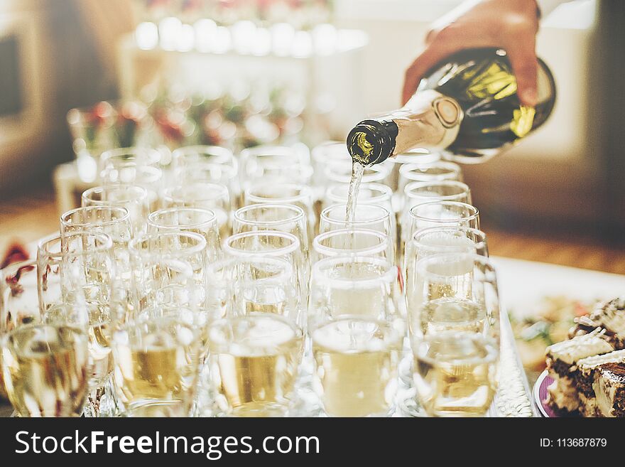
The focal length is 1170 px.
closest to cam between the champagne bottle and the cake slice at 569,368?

the cake slice

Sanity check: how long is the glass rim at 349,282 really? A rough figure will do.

around 5 centimetres

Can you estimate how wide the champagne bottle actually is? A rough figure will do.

around 9 centimetres

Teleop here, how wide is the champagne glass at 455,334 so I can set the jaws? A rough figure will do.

around 6 centimetres

